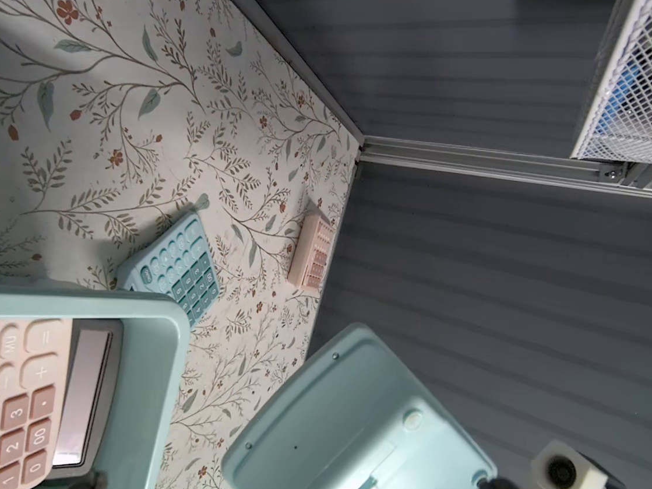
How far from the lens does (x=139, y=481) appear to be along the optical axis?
0.837ft

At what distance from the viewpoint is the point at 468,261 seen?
765 millimetres

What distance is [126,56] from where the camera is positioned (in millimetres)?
334

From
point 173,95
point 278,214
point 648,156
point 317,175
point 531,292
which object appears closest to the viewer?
point 648,156

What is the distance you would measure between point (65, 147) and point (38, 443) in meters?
0.208

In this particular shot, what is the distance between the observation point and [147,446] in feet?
0.840

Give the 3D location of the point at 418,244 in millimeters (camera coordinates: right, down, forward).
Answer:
(179, 4, 807)

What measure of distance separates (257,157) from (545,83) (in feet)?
1.161

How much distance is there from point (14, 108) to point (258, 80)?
11.11 inches

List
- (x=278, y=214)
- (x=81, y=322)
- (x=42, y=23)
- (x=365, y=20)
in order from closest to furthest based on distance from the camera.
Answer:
(x=81, y=322)
(x=42, y=23)
(x=365, y=20)
(x=278, y=214)

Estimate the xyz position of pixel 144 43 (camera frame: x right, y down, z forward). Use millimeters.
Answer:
(-163, -166, 347)

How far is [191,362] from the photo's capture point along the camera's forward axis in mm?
482

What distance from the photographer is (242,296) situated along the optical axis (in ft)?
1.804

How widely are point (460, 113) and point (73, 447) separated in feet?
2.091

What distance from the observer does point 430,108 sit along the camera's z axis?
2.159 ft

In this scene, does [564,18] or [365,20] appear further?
[365,20]

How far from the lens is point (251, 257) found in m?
0.554

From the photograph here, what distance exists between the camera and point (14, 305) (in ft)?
0.530

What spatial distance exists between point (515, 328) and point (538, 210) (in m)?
0.196

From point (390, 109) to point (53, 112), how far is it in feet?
1.733

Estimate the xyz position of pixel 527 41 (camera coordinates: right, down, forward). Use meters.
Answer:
(0.204, -0.193, 0.448)

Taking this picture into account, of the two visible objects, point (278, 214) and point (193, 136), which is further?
point (278, 214)

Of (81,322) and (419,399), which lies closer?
(419,399)
